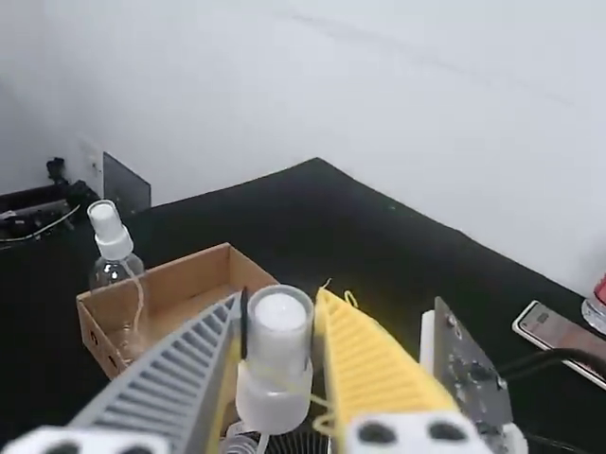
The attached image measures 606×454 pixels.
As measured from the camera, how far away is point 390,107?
0.728 m

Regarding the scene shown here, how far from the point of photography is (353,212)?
765 millimetres

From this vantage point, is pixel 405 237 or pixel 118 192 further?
pixel 118 192

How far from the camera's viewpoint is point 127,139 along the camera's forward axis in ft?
4.414

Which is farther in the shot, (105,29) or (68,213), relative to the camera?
(68,213)

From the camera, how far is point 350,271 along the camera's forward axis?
0.611 metres

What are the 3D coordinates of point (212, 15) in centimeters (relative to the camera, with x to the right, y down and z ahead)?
(-17.3, -44.5, 92.6)

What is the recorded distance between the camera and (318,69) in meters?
0.797

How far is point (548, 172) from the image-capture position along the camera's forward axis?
605 mm

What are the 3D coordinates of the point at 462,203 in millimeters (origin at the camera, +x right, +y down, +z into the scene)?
(273, -33, 702)

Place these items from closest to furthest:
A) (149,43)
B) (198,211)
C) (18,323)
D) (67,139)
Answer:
(18,323) < (198,211) < (149,43) < (67,139)

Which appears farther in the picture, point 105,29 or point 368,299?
point 105,29

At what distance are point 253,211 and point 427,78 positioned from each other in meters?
0.346

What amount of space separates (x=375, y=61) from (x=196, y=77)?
1.603 ft

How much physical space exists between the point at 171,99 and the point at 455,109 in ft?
2.449

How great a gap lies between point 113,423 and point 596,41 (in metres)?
0.644

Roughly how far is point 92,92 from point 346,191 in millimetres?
986

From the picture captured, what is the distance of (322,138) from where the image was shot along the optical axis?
2.782ft

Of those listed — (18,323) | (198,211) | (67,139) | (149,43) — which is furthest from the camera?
(67,139)

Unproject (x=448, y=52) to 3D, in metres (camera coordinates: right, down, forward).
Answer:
(0.227, -0.252, 0.637)

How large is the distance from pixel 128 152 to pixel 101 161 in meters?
0.172

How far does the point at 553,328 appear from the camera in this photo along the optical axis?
54.5 cm

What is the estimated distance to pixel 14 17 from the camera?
1359 millimetres
